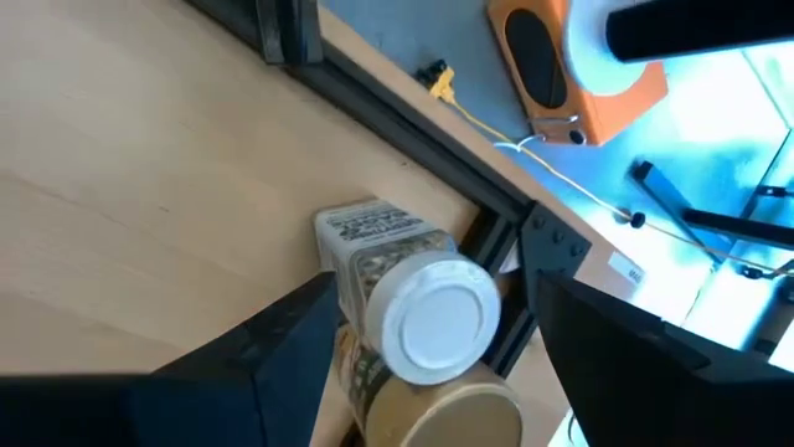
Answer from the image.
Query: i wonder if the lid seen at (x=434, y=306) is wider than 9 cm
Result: Nope.
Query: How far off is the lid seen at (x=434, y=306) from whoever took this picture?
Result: It's roughly 129 mm from the lens.
